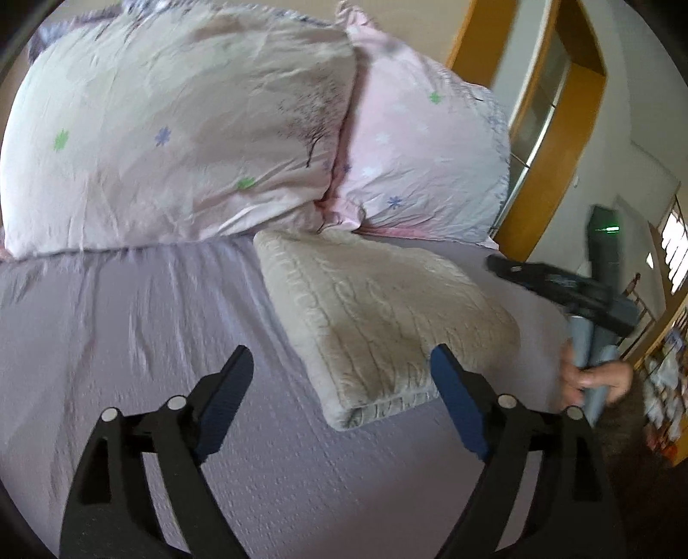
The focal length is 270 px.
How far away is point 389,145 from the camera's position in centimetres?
35.1

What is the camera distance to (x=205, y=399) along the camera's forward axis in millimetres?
70

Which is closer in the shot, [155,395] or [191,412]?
[191,412]

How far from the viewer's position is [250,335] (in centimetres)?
21.0

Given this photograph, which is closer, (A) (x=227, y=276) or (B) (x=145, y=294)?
(B) (x=145, y=294)

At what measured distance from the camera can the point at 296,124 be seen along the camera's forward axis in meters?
0.28

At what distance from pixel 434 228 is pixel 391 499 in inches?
17.93

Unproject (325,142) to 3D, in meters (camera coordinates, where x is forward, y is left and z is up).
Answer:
(0.324, 0.025, 0.187)

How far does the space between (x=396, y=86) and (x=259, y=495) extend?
0.49 metres

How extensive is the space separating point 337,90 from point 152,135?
0.791ft

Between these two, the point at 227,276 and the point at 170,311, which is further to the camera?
the point at 227,276

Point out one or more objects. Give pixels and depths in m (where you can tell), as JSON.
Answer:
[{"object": "lilac bed sheet", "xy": [129, 327], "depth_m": 0.166}, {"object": "wooden-framed glass door", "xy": [541, 129]}, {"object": "cream cable-knit sweater", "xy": [379, 317]}]

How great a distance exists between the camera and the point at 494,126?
1.346ft

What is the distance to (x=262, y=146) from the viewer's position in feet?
0.87

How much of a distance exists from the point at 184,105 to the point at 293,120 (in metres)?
0.13

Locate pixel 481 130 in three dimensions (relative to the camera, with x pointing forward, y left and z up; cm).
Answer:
(38.8, -25.7, 27.9)

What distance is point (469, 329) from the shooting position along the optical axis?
218 millimetres

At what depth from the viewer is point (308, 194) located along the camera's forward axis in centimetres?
33.3
